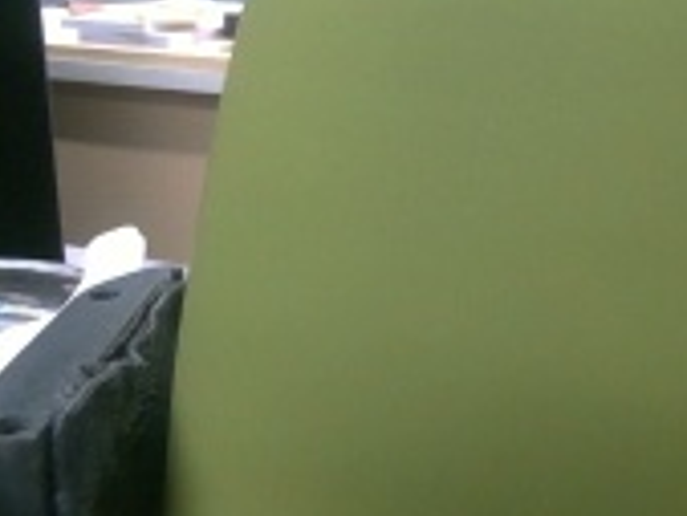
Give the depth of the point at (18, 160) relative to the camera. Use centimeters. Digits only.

138.9

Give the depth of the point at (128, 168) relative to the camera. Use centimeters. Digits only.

176.2

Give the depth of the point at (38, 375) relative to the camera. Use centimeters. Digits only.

7.7

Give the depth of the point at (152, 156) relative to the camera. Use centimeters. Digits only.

172.5

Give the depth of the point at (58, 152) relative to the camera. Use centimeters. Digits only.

182.3

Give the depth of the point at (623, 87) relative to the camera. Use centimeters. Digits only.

6.3

